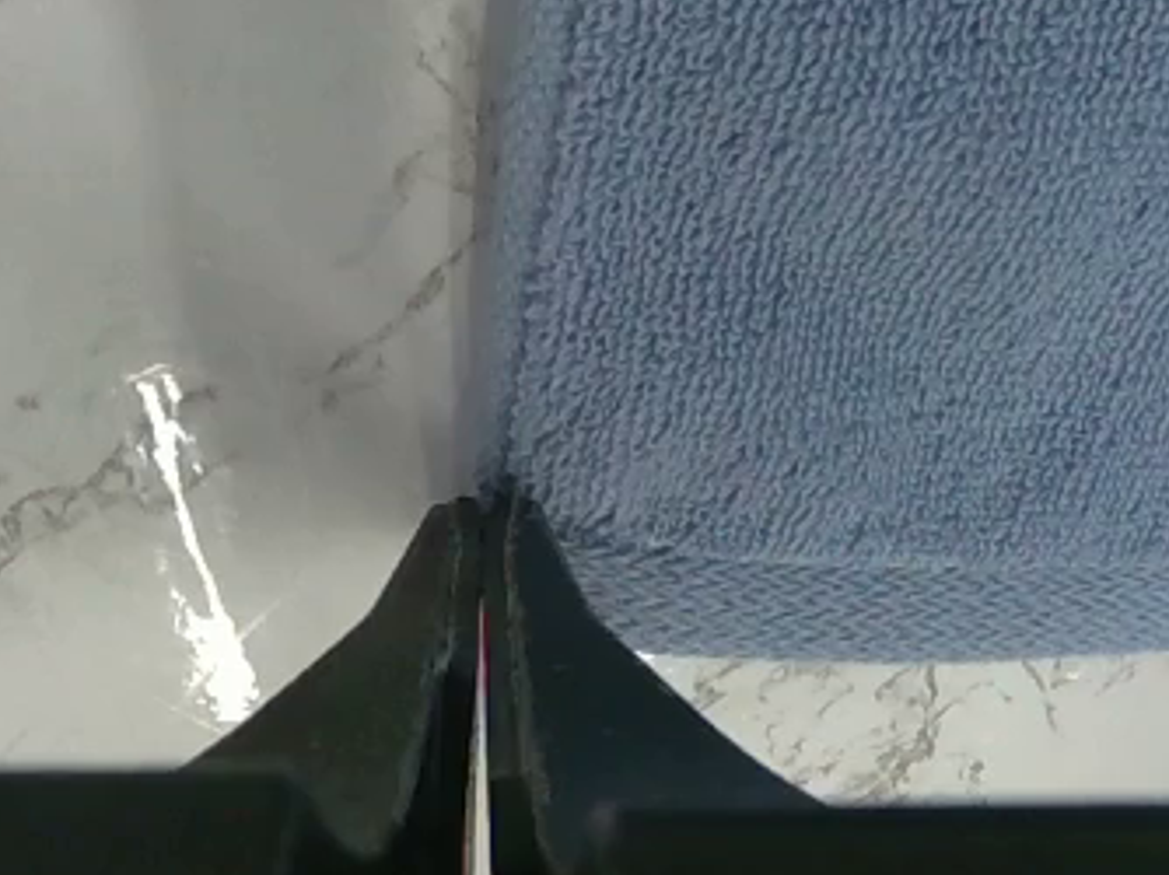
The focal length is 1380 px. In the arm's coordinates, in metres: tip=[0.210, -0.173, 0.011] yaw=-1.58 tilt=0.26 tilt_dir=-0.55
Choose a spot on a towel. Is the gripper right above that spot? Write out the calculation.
Towel: pixel (1048, 194)
Spot straight below the gripper: (476, 513)
Gap right in the picture ≈ 0.057 m
Gap up in the picture ≈ 0.038 m
Picture right, in the arm's axes = (cos(yaw), sin(yaw)) = (cos(-1.58), sin(-1.58)) = (-0.009, -1.000)
Picture up, in the arm's axes = (-sin(yaw), cos(yaw)) = (1.000, -0.009)
Move = gap right × picture right + gap up × picture up = 0.057 × (-0.009, -1.000) + 0.038 × (1.000, -0.009) = (0.037, -0.057) m
New position = tip + move = (0.210, -0.173) + (0.037, -0.057) = (0.247, -0.230) m
Distance to move = √(0.037² + (-0.057)²) = 0.068 m
Lined up (within 0.02 m)? 0.068 ≥ 0.02, so no
